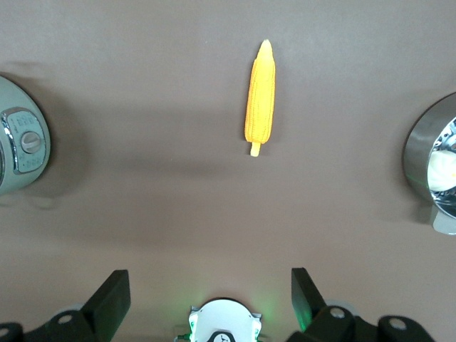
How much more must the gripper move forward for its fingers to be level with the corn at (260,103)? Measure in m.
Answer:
Still 0.352m.
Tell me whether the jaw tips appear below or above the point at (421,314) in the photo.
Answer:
The jaw tips appear above the point at (421,314) in the photo.
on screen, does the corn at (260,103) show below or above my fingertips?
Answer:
In the photo, the corn at (260,103) is above the fingertips.
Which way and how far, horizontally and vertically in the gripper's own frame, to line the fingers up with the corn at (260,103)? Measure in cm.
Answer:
Move the gripper 6.9cm to the right and 14.3cm up.
